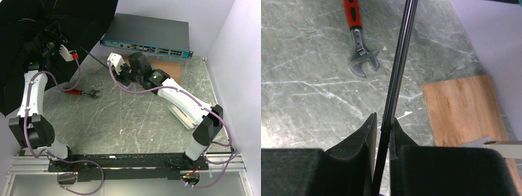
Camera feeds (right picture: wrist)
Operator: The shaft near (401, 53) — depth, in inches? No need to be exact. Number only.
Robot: 4
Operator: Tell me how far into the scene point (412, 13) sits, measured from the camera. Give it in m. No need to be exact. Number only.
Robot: 0.10
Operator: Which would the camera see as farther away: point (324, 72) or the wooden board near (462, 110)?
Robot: wooden board near (462, 110)
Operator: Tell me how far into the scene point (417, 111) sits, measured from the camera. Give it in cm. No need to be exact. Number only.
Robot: 46
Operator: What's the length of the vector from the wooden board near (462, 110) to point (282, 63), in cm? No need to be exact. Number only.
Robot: 46
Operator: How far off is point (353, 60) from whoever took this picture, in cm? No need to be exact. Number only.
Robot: 42
